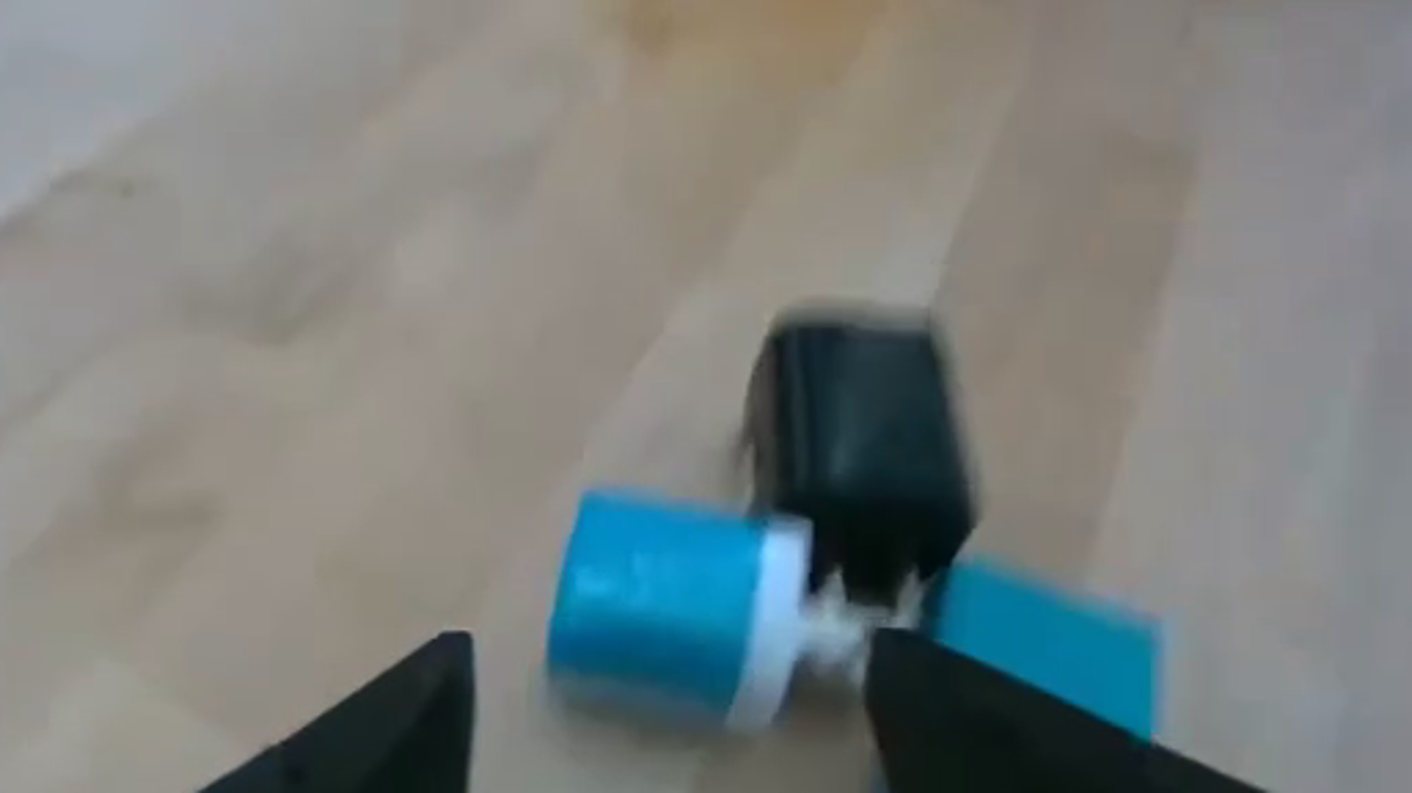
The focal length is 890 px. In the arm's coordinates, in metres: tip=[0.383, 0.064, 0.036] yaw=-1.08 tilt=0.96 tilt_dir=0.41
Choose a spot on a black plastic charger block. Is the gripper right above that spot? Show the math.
Black plastic charger block: at (849, 417)
Going straight down, the gripper lands at: (620, 771)
Gap right in the image ~ 0.033 m
Gap up in the image ~ 0.047 m
Image right, in the arm's axes = (cos(yaw), sin(yaw)) = (cos(-1.08), sin(-1.08)) = (0.471, -0.882)
Image up, in the arm's axes = (-sin(yaw), cos(yaw)) = (0.882, 0.471)
Move = gap right * image right + gap up * image up = 0.033 * (0.471, -0.882) + 0.047 * (0.882, 0.471) = (0.057, -0.007) m
Goal = tip + move = (0.383, 0.064) + (0.057, -0.007) = (0.440, 0.057) m
Length of the move = sqrt(0.057**2 + (-0.007)**2) = 0.057 m
Lined up (within 0.02 m)? 0.057 >= 0.02, so no
